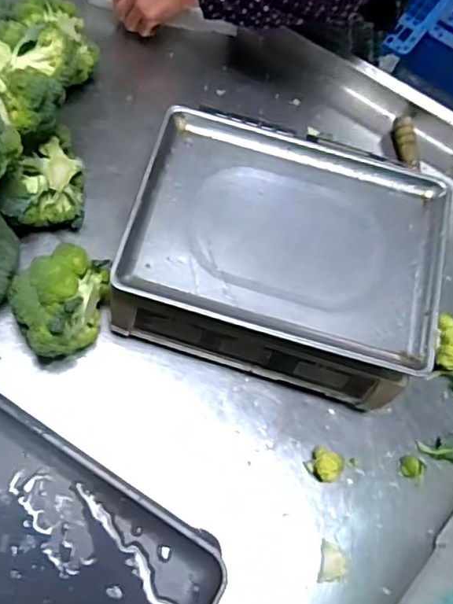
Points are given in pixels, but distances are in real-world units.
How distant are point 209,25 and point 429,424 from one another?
0.62 meters

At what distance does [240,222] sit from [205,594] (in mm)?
374

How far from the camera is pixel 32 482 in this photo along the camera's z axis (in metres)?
0.47

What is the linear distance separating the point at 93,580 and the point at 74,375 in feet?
0.82

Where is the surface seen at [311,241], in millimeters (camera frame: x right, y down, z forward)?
(88, -67, 637)

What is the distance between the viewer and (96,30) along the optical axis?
0.87 m

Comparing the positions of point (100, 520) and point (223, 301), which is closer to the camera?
point (100, 520)

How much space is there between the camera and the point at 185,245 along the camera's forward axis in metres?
0.61

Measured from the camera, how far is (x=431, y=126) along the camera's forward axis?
87.7cm

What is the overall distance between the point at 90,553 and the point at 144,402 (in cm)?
22.1

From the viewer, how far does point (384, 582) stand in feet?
2.06

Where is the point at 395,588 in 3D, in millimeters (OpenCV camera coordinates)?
(175, 308, 624)

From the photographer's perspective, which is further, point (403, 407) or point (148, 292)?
point (403, 407)

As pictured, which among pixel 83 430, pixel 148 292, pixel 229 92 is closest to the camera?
pixel 148 292

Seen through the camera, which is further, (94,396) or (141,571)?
(94,396)

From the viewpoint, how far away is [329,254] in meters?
0.64

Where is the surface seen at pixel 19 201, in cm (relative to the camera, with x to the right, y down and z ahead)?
(-24.1, -11.5, 60.8)

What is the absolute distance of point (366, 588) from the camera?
2.027 ft

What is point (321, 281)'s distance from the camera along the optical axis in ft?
2.04

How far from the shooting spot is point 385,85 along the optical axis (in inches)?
34.86

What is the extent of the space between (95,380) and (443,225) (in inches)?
17.18

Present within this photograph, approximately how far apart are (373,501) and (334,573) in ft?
0.30

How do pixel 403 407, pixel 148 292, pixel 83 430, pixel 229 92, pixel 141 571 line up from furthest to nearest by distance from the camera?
pixel 229 92 → pixel 403 407 → pixel 83 430 → pixel 148 292 → pixel 141 571
